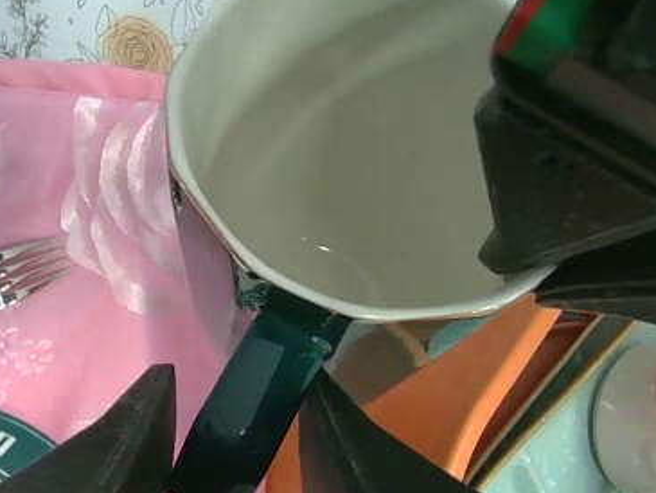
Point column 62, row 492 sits 3.0 in from the camera.
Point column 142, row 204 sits 13.4 in from the camera.
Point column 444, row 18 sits 6.3 in from the camera.
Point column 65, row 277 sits 12.5 in from the camera.
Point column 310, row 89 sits 6.8 in from the camera.
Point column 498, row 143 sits 3.3 in from the camera.
